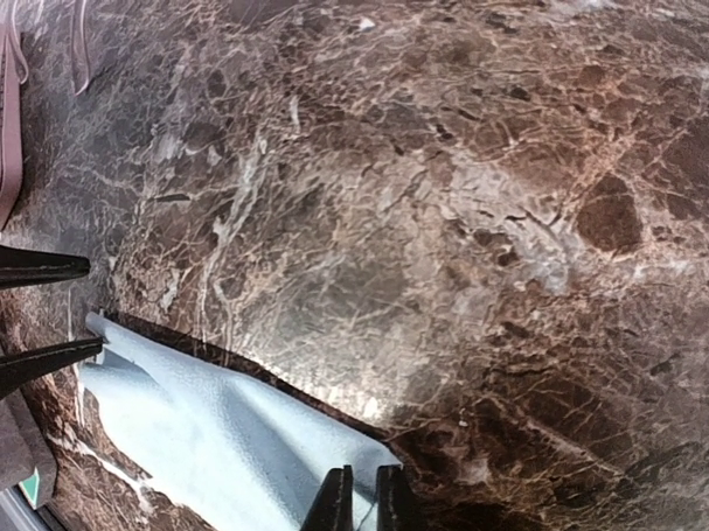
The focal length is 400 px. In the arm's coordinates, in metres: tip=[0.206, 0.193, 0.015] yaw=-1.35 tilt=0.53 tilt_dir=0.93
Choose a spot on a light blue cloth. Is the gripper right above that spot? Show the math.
Light blue cloth: at (237, 452)
Spot straight below the gripper: (375, 469)
Gap right in the picture: about -0.041 m
Gap up in the picture: about -0.001 m
Picture right, in the arm's axes = (cos(yaw), sin(yaw)) = (cos(-1.35), sin(-1.35)) = (0.219, -0.976)
Picture up, in the arm's axes = (-sin(yaw), cos(yaw)) = (0.976, 0.219)
Move = gap right * picture right + gap up * picture up = -0.041 * (0.219, -0.976) + (-0.001) * (0.976, 0.219) = (-0.010, 0.040) m
New position = tip + move = (0.206, 0.193) + (-0.010, 0.040) = (0.196, 0.233) m
Length of the move = sqrt((-0.010)^2 + 0.040^2) = 0.041 m
Lined up (within 0.02 m)? 0.041 >= 0.02, so no
